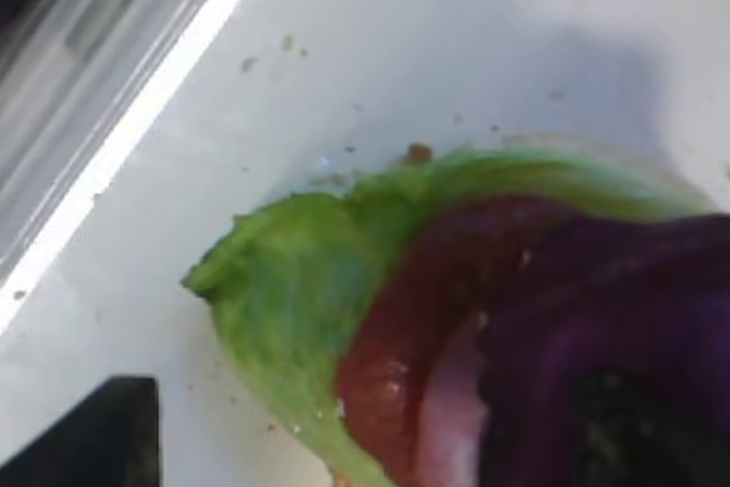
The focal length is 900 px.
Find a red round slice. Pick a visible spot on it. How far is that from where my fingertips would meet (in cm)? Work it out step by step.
Where the fingertips would meet: pixel (369, 437), depth: about 12.1 cm
Red round slice: pixel (472, 248), depth: about 15.8 cm
Ahead = object depth - fingertip depth = 15.8 - 12.1 = 3.7 cm
Right of the fingertips: about 1.8 cm
Down from the fingertips: about -2.5 cm
Total distance = sqrt(ahead^2 + right^2 + down^2) = sqrt(3.7^2 + 1.8^2 + (-2.5)^2) = 4.8 cm
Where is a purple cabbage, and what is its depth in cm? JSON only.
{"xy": [701, 308], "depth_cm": 11.8}
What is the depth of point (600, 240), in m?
0.14
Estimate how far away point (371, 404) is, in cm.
16.1
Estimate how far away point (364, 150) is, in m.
0.18
